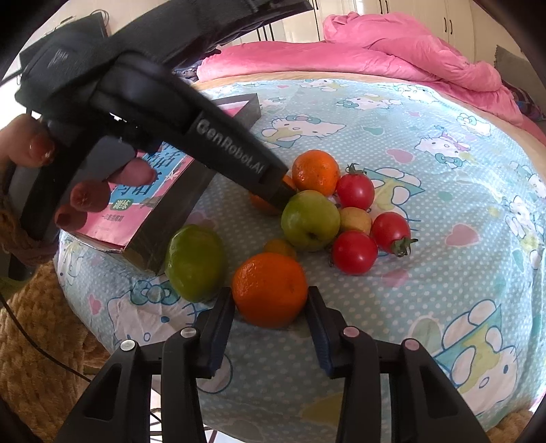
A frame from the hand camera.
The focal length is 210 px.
What's the range from the camera to pixel [235, 148]?

Approximately 0.065 m.

Could you estimate how far pixel [372, 144] is from the camera?

It's about 0.202 m away.

How far apart, point to point, are pixel [372, 144] and pixel [235, 148]?

Just about 0.203 m.

Please report the distance between the lens and pixel [375, 210].

It's about 0.150 m away.

quick q: pixel [180, 324] farther from cam than pixel [430, 315]? Yes or no?

yes

Where along the depth axis is pixel [362, 274], counting from the camera?

Depth: 0.119 m.

